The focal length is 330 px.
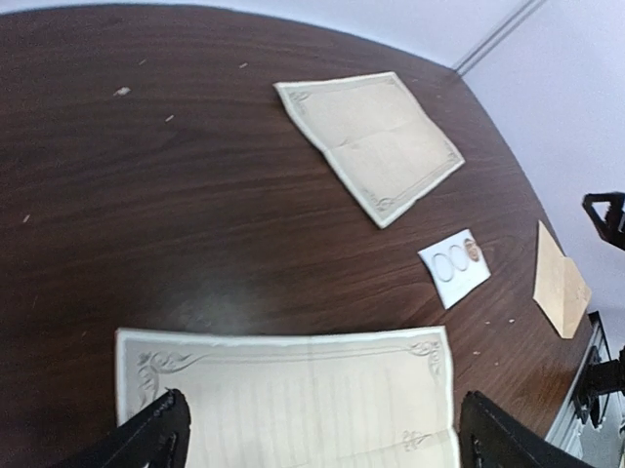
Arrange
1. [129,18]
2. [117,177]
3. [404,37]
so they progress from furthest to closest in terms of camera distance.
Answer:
[404,37] > [129,18] > [117,177]

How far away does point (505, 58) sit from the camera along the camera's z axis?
0.644 m

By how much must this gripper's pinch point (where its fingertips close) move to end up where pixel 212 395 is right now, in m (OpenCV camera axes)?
(-0.066, 0.038, 0.082)

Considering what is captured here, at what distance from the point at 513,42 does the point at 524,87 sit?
0.123 m

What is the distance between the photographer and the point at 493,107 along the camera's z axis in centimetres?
70.7

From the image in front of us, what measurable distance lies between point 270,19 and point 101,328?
44.4 cm

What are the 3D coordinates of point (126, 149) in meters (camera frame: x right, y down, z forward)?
(-0.151, -0.073, 0.219)

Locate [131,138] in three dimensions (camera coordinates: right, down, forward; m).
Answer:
(-0.151, -0.084, 0.224)

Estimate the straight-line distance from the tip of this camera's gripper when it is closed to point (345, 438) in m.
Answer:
0.144

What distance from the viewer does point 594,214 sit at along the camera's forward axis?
0.295 m

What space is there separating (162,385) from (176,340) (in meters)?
0.028

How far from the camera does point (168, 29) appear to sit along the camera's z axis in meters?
0.292

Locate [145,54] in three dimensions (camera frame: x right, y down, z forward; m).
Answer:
(-0.178, -0.193, 0.263)

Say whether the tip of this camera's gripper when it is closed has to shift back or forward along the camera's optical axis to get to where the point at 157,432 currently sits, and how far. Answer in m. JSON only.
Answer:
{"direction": "back", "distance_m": 0.021}

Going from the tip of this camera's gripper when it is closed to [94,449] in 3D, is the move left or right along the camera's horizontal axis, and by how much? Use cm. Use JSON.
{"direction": "left", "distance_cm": 5.3}

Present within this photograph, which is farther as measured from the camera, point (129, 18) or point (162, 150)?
point (129, 18)

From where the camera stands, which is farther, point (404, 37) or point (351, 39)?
point (404, 37)

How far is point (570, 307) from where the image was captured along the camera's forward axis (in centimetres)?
46.9

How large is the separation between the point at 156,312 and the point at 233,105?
0.671ft

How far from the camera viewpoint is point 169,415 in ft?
0.263

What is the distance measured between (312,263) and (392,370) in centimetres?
10.5

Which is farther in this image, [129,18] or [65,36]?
[129,18]

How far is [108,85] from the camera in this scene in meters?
0.230

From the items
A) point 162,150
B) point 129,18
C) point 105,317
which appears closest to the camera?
point 105,317

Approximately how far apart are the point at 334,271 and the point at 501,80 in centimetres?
73.5

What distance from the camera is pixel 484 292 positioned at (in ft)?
1.197

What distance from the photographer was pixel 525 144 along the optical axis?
0.664 meters
